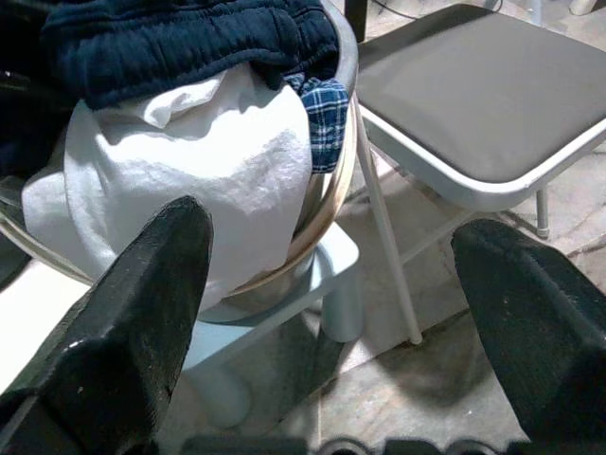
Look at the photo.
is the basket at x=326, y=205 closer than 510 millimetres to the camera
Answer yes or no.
Yes
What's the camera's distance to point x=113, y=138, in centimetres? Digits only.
21.9
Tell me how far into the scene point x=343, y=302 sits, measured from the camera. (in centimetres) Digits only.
68.5
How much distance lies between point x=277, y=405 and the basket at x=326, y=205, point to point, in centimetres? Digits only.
50.6
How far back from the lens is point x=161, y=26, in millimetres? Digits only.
211
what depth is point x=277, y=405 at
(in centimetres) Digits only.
72.1
